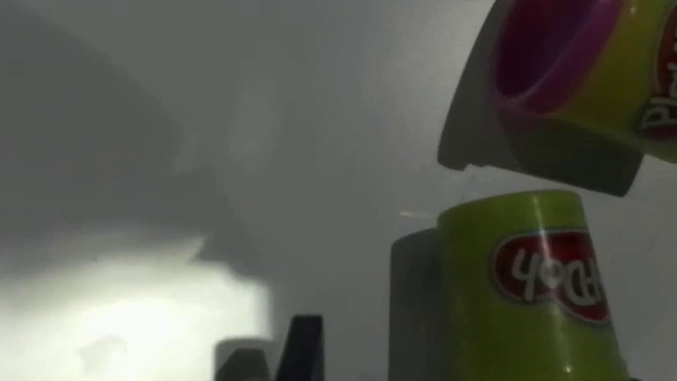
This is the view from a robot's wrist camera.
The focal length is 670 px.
distance camera to the pink lid at (565,22): 6 inches
camera range gap pixel (51,241) over pixel (564,14): 1 inch
nearest to cam (pixel (325,43)|pixel (618,37)): pixel (618,37)
farther object (pixel (629,43) | pixel (562,184)): pixel (562,184)
depth reading for pixel (459,84): 8 inches
3D dist pixel (51,241) to the pink lid at (565,22): 5 inches
